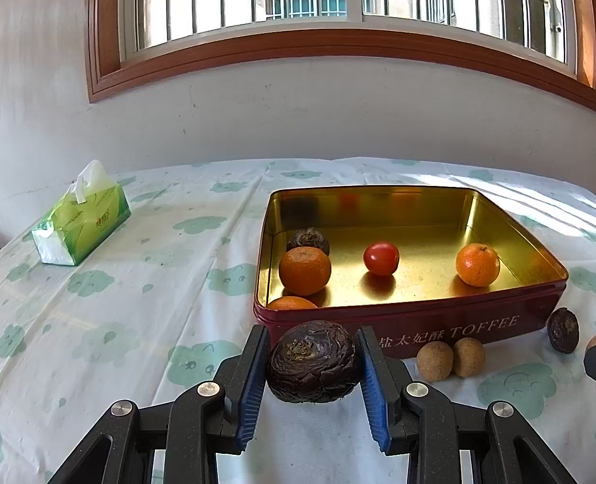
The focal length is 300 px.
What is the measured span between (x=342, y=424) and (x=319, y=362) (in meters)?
0.074

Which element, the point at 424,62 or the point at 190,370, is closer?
the point at 190,370

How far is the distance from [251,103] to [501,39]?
27.72 inches

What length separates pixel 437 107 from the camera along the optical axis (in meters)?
0.578

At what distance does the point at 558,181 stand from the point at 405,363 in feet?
2.175

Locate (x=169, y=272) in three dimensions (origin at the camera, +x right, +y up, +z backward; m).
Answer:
(-0.127, -0.029, -0.272)

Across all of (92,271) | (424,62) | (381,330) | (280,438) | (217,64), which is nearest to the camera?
(280,438)

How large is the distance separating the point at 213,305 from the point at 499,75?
0.752m

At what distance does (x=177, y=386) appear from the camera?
0.535 ft

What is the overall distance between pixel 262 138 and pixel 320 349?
0.653 m

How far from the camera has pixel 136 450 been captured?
0.054 meters

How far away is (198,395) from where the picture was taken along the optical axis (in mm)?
72

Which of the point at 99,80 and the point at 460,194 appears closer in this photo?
the point at 460,194

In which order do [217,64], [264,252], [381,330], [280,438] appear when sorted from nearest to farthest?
[280,438] < [381,330] < [264,252] < [217,64]

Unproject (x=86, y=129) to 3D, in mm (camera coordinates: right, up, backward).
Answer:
(-673, 363, -707)

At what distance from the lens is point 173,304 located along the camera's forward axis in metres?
0.231

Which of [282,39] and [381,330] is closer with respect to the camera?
[381,330]

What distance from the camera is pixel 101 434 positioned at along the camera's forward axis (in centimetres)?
5.1

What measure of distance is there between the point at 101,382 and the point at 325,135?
640 mm

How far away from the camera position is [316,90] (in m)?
0.606

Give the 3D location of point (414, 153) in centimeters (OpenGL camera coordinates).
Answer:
(27.3, 21.4, -64.2)

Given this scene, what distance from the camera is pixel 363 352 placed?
3.89 inches

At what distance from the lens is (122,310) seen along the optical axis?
225 millimetres
